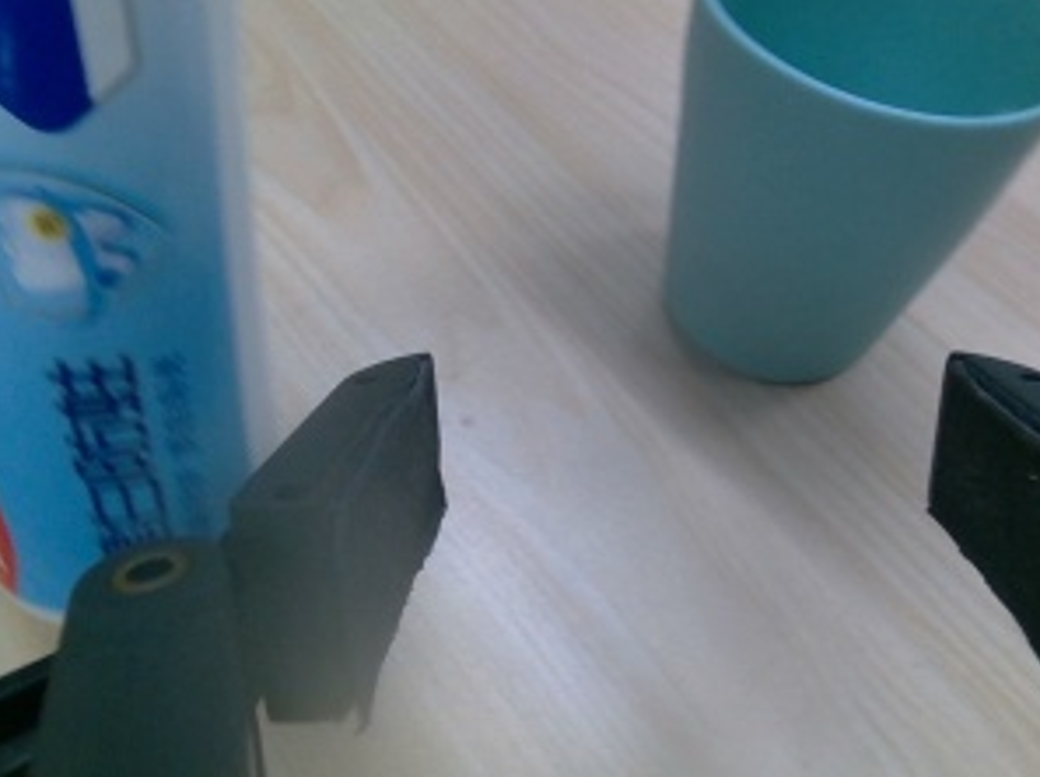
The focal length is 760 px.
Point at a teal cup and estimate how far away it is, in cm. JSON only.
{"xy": [884, 54], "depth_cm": 21.3}
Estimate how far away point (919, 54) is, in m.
0.207
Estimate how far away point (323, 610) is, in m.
0.067
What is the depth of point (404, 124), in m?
0.278
